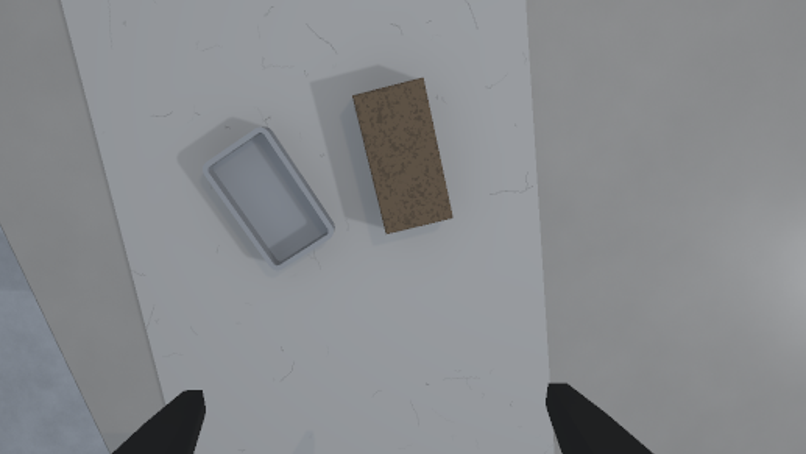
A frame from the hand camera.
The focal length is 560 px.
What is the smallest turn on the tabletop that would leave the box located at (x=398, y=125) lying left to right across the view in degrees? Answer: roughly 77 degrees
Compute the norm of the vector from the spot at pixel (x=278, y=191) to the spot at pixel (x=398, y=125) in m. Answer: roughly 0.077 meters
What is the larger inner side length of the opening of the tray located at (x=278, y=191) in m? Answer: roughly 0.065 meters
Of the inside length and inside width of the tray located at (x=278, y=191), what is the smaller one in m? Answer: roughly 0.037 meters
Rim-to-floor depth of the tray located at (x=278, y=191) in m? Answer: roughly 0.010 meters
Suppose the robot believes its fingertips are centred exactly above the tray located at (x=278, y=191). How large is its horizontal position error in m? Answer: roughly 0.059 meters
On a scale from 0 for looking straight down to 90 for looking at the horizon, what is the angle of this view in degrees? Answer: roughly 11 degrees
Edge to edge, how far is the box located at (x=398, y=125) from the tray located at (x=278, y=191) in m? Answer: roughly 0.028 meters
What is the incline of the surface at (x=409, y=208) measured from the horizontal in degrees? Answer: roughly 0 degrees
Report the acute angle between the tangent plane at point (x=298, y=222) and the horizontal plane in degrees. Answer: roughly 0 degrees
